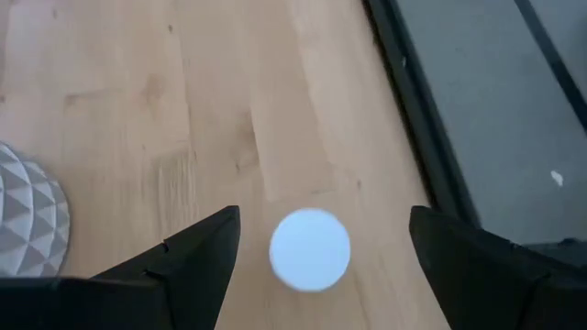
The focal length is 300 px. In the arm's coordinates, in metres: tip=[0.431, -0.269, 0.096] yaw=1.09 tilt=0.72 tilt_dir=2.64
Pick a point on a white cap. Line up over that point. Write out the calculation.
White cap: at (310, 243)
Where the gripper would land: (317, 228)
Gap right in the image ~ -0.003 m
Gap up in the image ~ -0.007 m
Image right, in the arm's axes = (cos(yaw), sin(yaw)) = (cos(1.09), sin(1.09)) = (0.462, 0.887)
Image up, in the arm's axes = (-sin(yaw), cos(yaw)) = (-0.887, 0.462)
Move = gap right * image right + gap up * image up = -0.003 * (0.462, 0.887) + (-0.007) * (-0.887, 0.462) = (0.005, -0.006) m
New position = tip + move = (0.431, -0.269) + (0.005, -0.006) = (0.436, -0.275) m
Distance to move = sqrt(0.005**2 + (-0.006)**2) = 0.008 m
Lined up already (within 0.02 m)? 0.008 < 0.02, so yes
